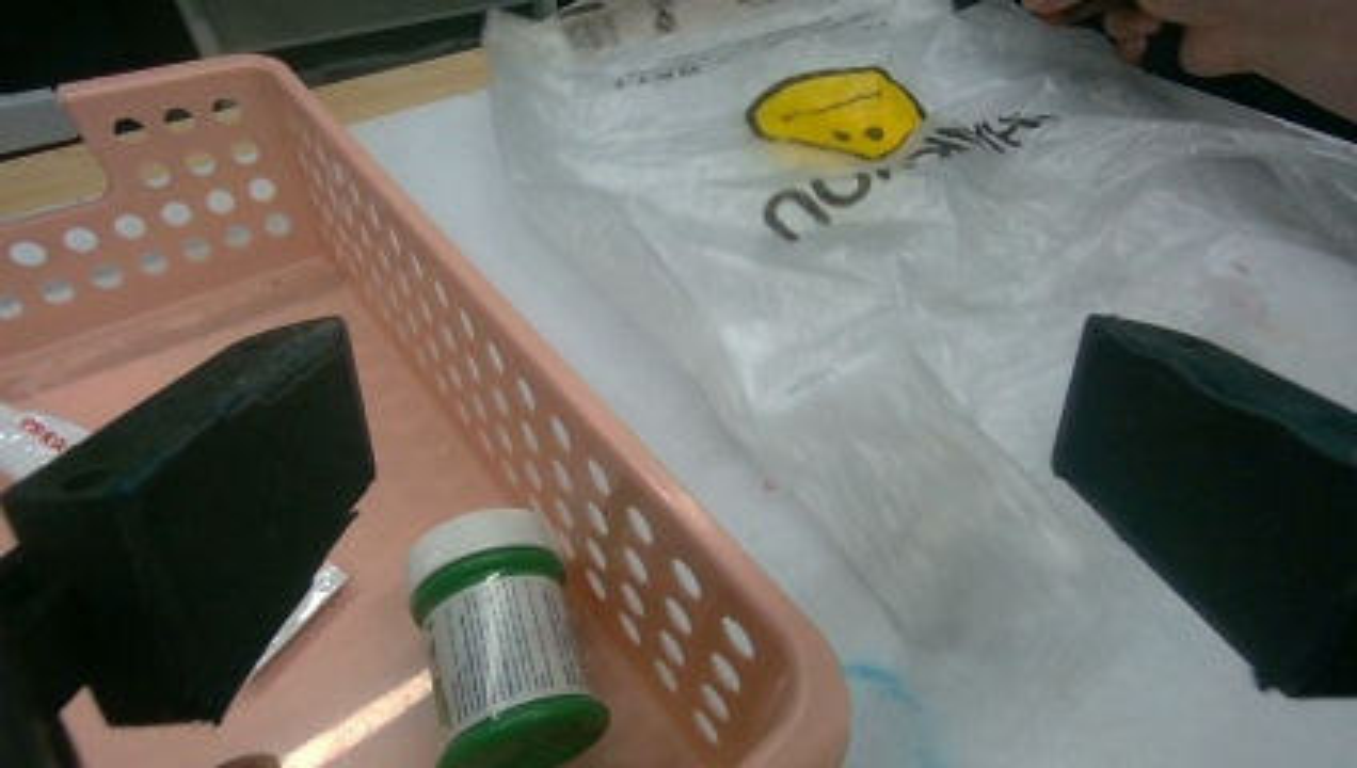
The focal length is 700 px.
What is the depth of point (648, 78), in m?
0.41
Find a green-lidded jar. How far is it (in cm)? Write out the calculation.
Location: (504, 657)
Edge pixels: (431, 653), (573, 629)
Size in pixels = sqrt((573 - 431)^2 + (653 - 629)^2) = 144 px
True size: about 3.2 cm
Distance from the camera = focal length * true size / size in pixels = 700 * 3.2 / 144 = 15.6 cm
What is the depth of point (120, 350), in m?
0.26
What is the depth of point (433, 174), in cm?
34.9
